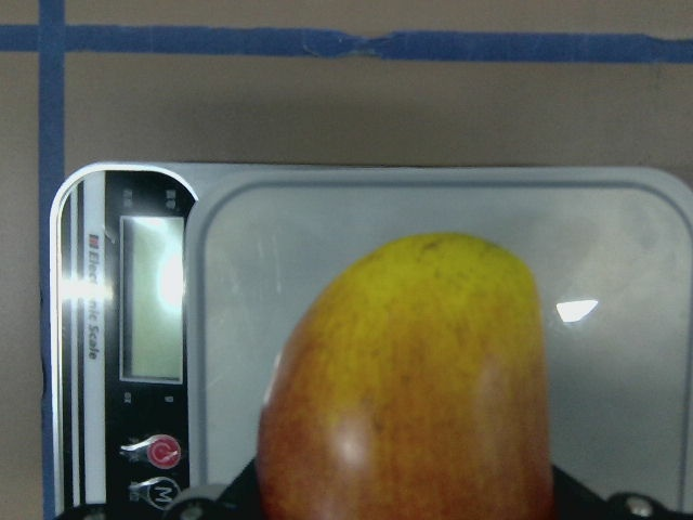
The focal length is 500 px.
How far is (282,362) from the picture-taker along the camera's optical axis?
0.14 meters

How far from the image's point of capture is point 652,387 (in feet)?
0.55

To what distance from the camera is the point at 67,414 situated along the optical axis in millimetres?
199

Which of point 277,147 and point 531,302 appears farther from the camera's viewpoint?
point 277,147

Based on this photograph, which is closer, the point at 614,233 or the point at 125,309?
the point at 614,233

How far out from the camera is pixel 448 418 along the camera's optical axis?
11.2 cm

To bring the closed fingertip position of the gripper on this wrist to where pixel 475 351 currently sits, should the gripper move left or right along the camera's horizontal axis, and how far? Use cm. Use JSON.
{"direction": "right", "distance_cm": 1.8}

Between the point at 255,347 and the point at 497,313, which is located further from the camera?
the point at 255,347

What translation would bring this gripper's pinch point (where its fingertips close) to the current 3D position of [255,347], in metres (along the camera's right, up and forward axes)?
(-0.046, 0.027, 0.017)

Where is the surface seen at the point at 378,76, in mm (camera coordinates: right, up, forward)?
(11, 71, 191)

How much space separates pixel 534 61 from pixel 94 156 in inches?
6.91

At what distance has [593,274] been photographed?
0.540 feet

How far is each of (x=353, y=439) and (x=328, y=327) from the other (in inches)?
1.18

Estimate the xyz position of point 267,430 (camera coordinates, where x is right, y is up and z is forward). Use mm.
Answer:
(-21, -44, 131)

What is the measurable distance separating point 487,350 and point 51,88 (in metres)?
0.20

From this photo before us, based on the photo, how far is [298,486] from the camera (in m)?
0.12

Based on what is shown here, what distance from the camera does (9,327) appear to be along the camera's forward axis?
213 millimetres

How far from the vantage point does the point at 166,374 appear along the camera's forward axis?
192 mm

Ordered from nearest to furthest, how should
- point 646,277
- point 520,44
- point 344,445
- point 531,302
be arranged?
point 344,445 < point 531,302 < point 646,277 < point 520,44

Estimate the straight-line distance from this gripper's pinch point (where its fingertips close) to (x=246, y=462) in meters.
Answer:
0.05

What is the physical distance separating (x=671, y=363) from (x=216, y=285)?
0.514 ft

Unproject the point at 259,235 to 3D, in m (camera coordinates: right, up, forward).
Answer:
(-0.031, 0.009, 0.173)

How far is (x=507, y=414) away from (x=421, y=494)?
28 mm

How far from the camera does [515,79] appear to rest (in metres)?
0.19

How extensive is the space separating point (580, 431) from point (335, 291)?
0.10m

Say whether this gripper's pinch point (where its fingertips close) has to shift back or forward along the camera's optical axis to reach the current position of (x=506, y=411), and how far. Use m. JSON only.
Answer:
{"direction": "back", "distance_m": 0.041}

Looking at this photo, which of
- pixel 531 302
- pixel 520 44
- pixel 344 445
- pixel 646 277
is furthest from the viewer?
pixel 520 44
